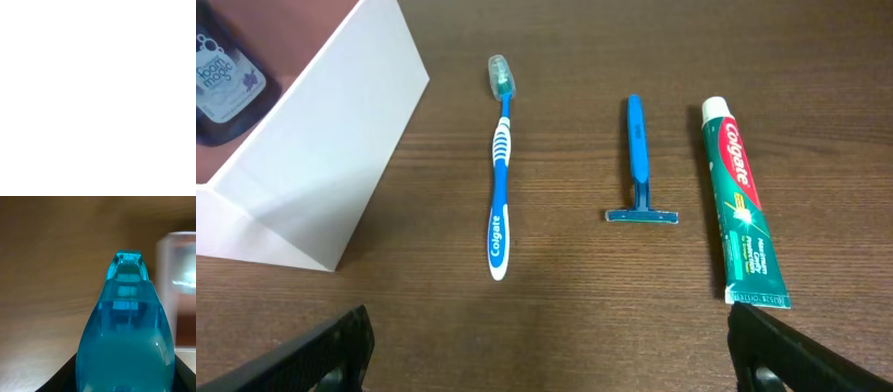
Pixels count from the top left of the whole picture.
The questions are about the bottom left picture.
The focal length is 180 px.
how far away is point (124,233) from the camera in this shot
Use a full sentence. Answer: The range from the camera to point (124,233) is 34.6cm.
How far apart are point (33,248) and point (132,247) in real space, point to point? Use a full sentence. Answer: The segment joining point (33,248) and point (132,247) has a length of 19.8cm.
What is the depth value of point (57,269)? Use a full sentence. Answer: From the viewpoint of this photo, point (57,269) is 37.4cm away.
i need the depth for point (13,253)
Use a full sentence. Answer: From where the picture was taken, point (13,253) is about 38.1cm away.
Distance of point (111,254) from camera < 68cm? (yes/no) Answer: Yes
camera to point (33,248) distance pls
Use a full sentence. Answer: Seen from the camera, point (33,248) lies at a depth of 37.4cm.
